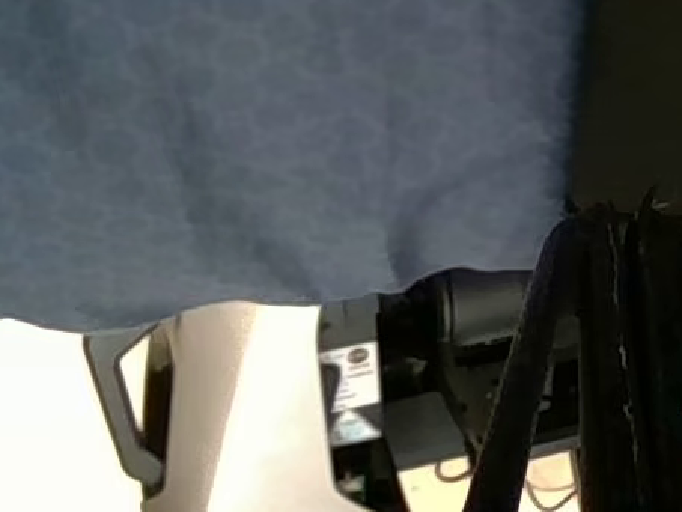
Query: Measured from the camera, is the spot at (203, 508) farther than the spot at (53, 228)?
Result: Yes
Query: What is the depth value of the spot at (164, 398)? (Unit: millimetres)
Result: Approximately 693 mm
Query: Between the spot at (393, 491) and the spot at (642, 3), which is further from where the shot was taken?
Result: The spot at (393, 491)
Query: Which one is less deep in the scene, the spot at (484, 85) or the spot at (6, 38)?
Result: The spot at (6, 38)
